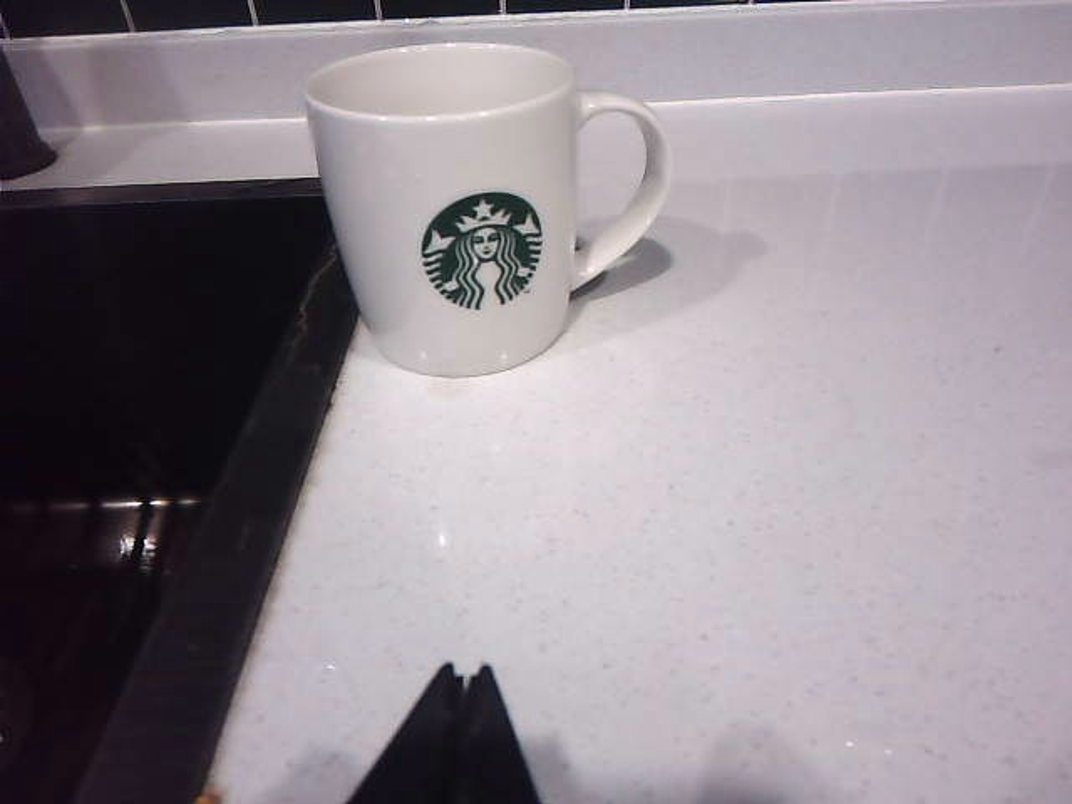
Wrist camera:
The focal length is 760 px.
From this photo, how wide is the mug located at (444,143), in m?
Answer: 0.122 m
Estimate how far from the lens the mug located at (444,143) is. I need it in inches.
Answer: 8.2 in
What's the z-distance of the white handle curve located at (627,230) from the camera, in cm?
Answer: 29.3 cm
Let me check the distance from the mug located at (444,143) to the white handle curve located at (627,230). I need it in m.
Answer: 0.103 m
